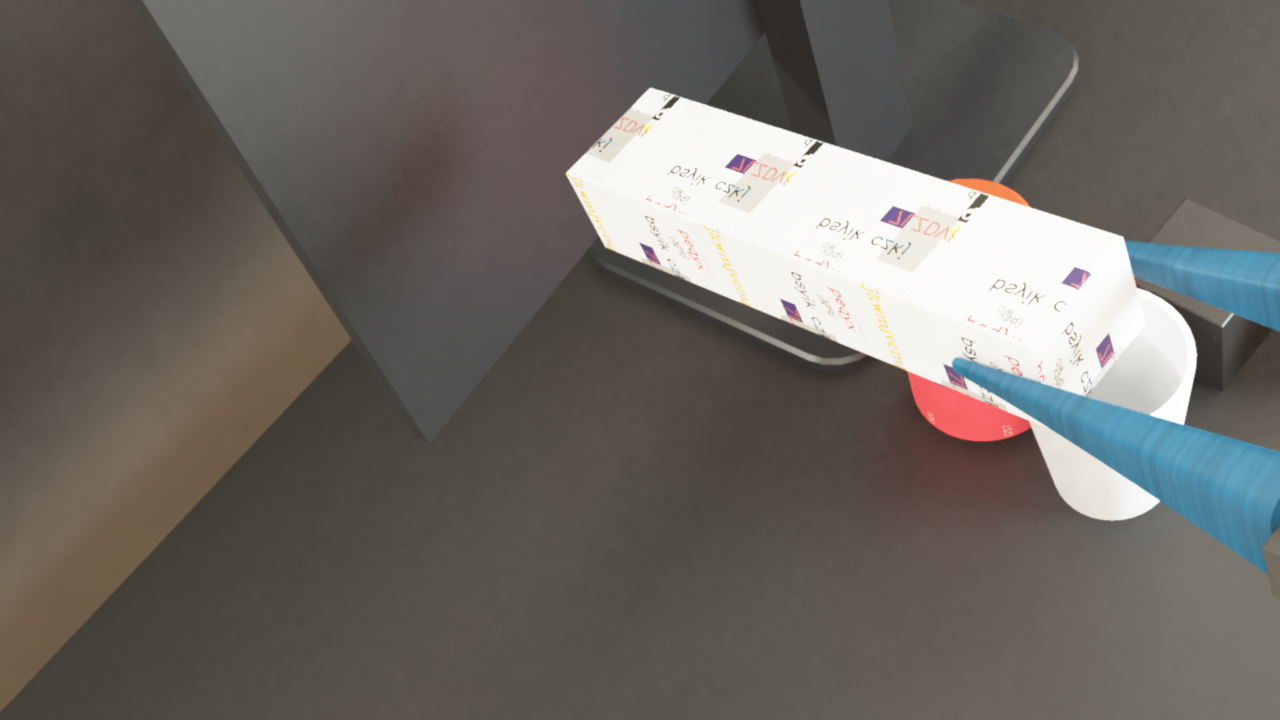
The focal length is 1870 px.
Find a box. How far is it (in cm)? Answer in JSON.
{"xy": [861, 248], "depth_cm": 53.9}
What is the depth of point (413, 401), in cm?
72.1
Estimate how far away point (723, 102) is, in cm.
95.1
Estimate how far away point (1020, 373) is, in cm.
50.5
